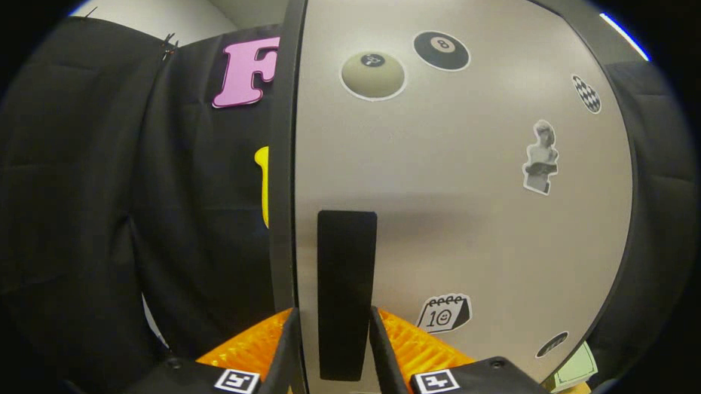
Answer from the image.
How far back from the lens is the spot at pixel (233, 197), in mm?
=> roughly 445 millimeters
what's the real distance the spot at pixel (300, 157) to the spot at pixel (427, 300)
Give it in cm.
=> roughly 14.1 centimeters
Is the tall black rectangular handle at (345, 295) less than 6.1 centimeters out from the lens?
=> nope
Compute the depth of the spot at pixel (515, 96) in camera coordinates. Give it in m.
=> roughly 0.142 meters
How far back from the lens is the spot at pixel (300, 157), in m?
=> roughly 0.149 meters
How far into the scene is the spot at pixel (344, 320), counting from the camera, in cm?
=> roughly 13.8 centimeters
